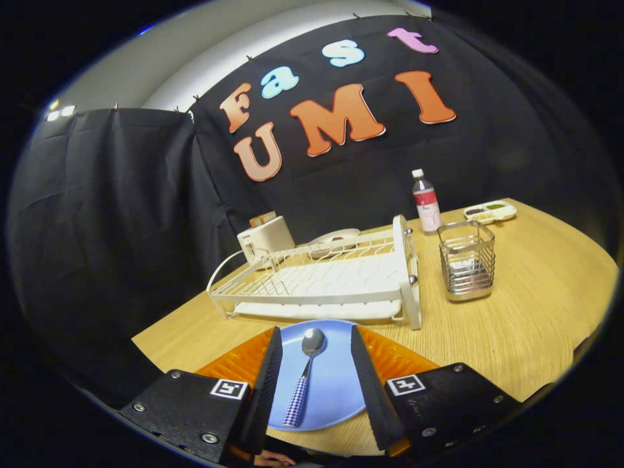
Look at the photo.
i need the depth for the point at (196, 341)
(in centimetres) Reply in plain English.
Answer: Roughly 33.3cm from the viewpoint.
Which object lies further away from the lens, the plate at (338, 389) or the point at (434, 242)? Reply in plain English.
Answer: Probably the point at (434, 242).
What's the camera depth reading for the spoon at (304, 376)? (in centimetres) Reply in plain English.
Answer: About 18.2cm from the camera.
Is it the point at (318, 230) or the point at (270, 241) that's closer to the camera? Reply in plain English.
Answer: Looks like the point at (270, 241).
